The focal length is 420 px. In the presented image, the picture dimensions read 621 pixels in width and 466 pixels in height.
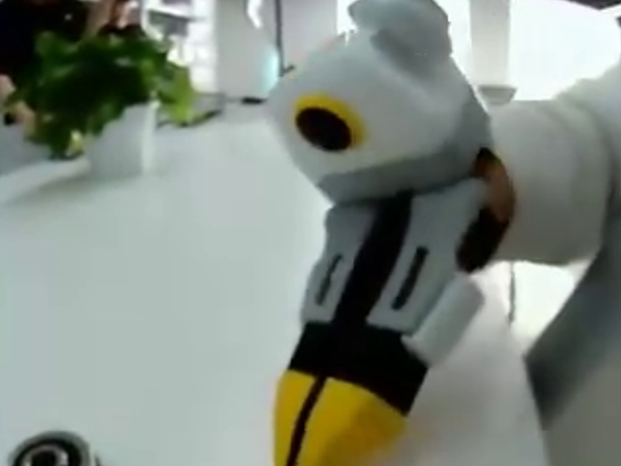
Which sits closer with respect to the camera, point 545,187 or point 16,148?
point 545,187

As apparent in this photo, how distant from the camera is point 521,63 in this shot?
4.395 m

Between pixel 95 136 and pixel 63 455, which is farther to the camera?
pixel 95 136

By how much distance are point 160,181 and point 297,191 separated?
24.4 cm

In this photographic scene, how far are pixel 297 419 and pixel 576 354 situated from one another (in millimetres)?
165

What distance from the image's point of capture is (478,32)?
447.6 cm

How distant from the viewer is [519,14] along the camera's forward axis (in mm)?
4205

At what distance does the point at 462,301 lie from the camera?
129mm

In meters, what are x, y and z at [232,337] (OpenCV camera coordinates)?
(-0.045, 0.060, 0.233)

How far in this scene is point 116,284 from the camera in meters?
0.298

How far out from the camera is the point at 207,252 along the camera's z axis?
35.7 centimetres

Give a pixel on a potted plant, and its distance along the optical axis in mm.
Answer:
(97, 97), 623 mm

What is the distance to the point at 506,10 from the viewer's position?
4271 mm

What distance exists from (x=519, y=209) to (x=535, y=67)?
536.2 cm

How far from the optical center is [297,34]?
4.996 m

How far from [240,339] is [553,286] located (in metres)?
0.264

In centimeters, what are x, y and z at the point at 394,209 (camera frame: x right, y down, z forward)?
(3.5, -1.1, 17.4)

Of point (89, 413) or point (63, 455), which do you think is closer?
point (63, 455)
